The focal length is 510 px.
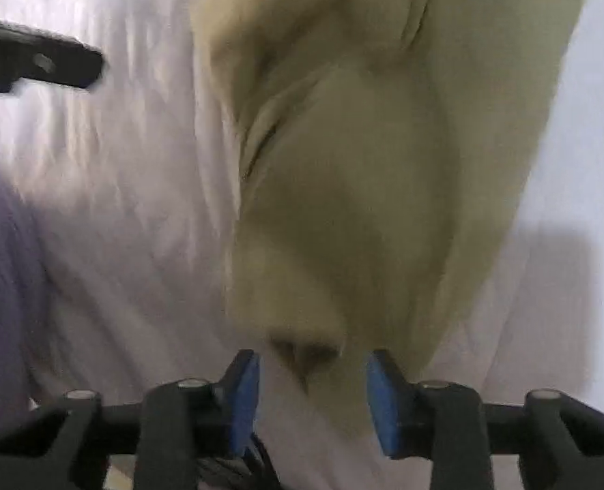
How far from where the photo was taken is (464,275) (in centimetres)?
25.2

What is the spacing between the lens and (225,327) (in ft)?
0.990

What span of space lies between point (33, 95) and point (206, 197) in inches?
8.52

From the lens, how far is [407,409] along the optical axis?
92 mm

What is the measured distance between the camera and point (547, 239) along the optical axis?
0.244m

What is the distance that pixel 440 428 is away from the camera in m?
0.080

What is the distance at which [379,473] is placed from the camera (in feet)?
0.832

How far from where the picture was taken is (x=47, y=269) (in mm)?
350

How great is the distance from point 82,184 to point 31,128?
92mm

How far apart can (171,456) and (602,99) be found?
28.6 cm

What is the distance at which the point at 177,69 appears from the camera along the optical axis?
338mm

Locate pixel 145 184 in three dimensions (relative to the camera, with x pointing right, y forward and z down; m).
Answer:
(-0.107, 0.335, -0.042)

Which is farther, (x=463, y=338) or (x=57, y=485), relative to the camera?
(x=463, y=338)

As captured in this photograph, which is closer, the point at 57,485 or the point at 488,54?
the point at 57,485

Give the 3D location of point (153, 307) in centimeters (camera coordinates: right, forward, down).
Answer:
(-9.8, 32.1, 4.0)

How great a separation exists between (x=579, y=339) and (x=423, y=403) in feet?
0.598

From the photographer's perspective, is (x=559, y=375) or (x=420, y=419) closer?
(x=420, y=419)
